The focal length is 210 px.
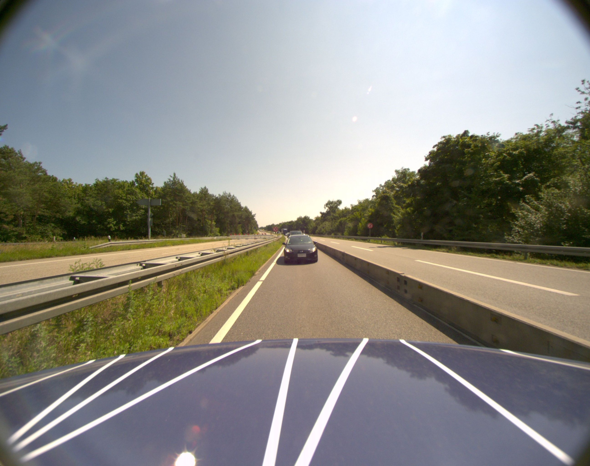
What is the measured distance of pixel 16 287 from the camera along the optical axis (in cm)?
549

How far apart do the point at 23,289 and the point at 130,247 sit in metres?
15.3

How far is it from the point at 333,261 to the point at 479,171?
15.6m

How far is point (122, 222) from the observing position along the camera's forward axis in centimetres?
4619

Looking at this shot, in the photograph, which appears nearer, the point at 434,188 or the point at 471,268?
the point at 471,268

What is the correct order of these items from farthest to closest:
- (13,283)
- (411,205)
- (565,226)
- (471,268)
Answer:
(411,205)
(565,226)
(471,268)
(13,283)

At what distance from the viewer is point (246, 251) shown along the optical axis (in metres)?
10.9

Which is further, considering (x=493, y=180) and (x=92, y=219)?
(x=92, y=219)

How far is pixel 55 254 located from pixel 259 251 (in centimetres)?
1235

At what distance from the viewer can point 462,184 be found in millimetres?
21826

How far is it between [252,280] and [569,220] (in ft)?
50.1

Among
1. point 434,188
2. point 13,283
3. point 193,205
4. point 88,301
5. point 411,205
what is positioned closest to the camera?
point 88,301

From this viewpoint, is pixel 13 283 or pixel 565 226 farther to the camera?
pixel 565 226

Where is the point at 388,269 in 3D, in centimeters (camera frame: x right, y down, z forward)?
(398, 149, 893)

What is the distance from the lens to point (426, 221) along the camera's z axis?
70.1ft

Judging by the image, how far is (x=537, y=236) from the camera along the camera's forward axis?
11.2 m

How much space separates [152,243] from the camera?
71.8 ft

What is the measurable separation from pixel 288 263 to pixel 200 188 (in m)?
57.8

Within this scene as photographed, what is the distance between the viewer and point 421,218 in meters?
22.9

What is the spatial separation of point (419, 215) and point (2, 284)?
29375mm

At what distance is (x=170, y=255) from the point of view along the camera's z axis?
13514 mm

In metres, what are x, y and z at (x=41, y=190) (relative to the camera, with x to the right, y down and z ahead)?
(-39.03, -6.91, 31.82)

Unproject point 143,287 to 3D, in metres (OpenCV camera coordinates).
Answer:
(-2.66, 0.92, 3.61)
